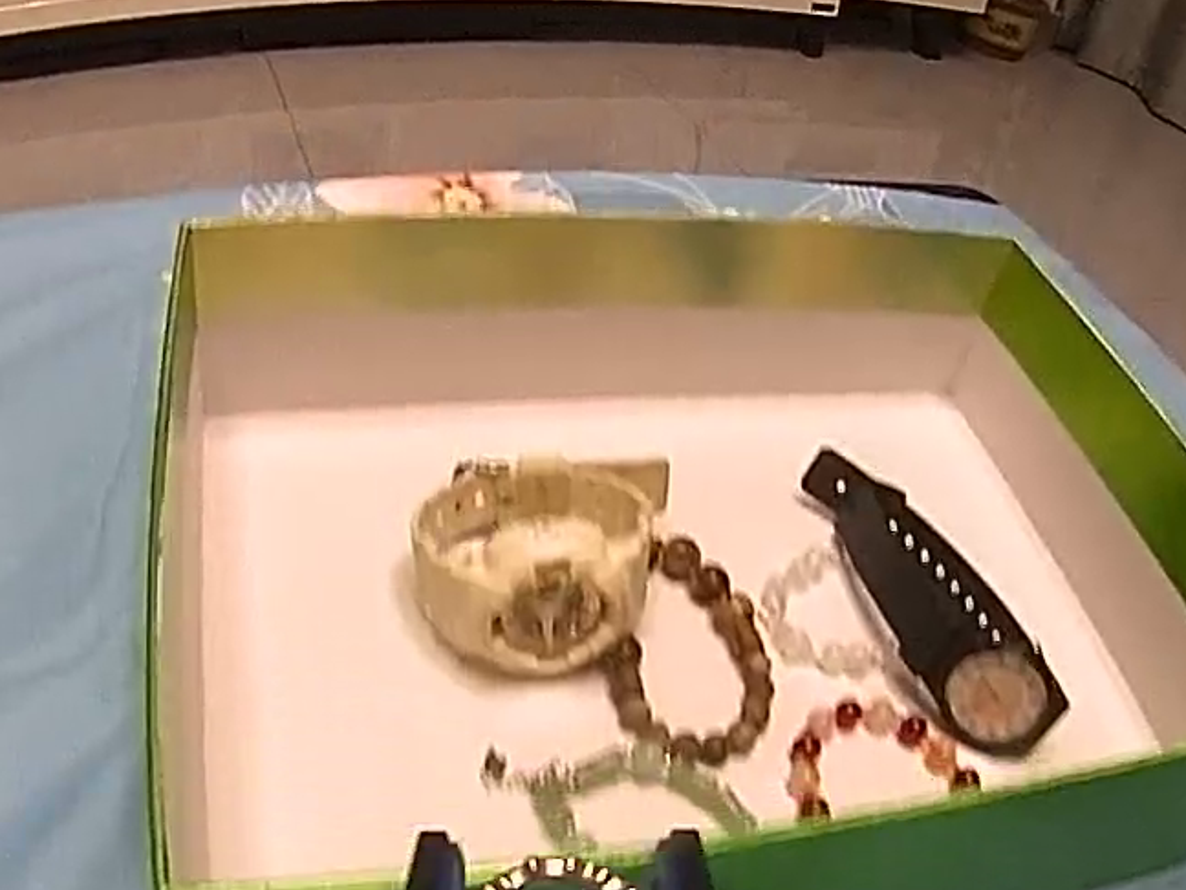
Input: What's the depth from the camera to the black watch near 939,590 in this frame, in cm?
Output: 30.2
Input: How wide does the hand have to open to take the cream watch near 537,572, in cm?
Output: 6.1
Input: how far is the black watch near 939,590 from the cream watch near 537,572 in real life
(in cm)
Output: 11.7
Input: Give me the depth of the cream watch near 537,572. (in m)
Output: 0.269
